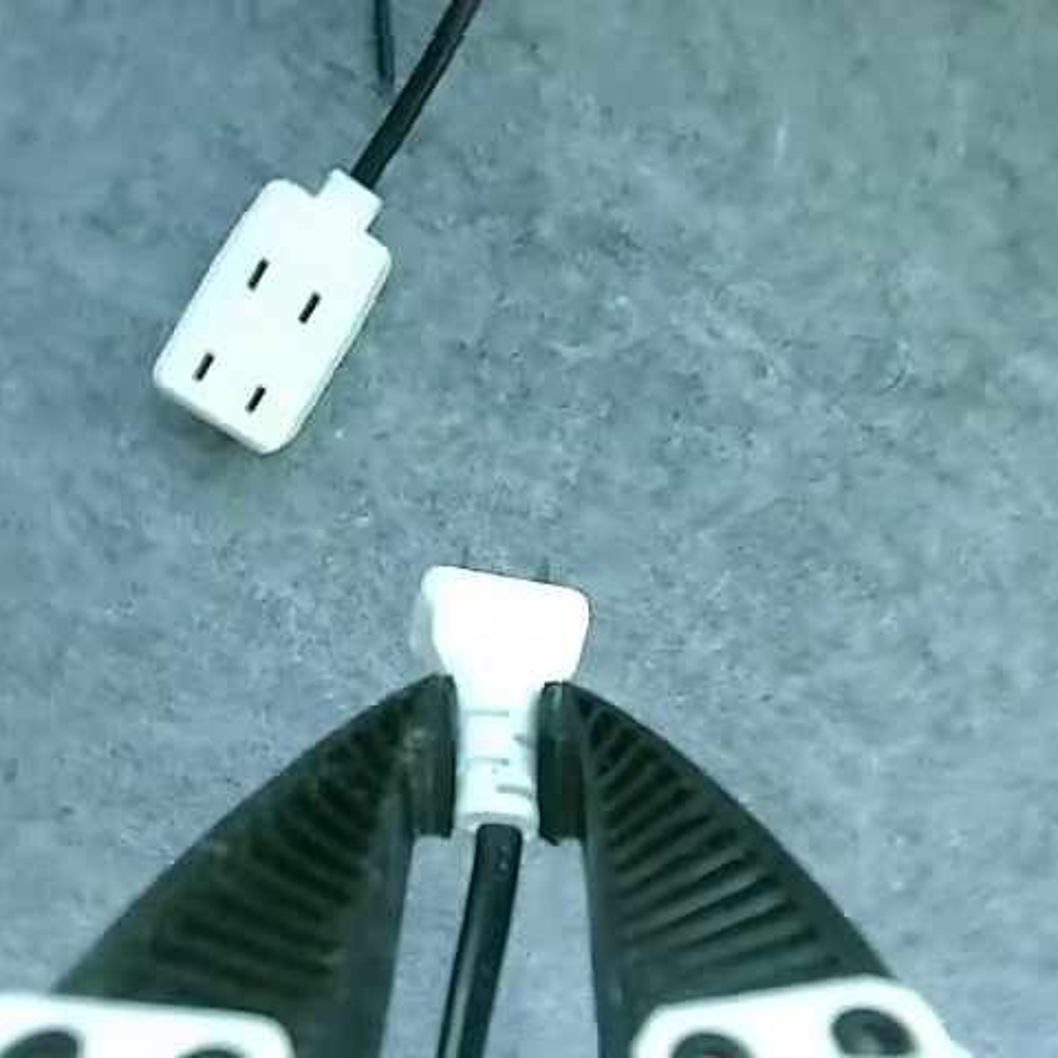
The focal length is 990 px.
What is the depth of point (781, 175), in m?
0.221
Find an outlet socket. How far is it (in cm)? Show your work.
Pixel: (274, 318)
Edges: (210, 422), (355, 181)
Size in the image = √((355 - 210)² + (422 - 181)²) = 281 px
True size ≈ 5.8 cm
Depth = focal length × true size / size in the image = 990 × 5.8 / 281 = 20.4 cm
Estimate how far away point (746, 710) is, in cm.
23.8
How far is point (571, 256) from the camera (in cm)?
22.3
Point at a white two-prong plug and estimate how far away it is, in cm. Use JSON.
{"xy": [501, 627], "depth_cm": 13.9}
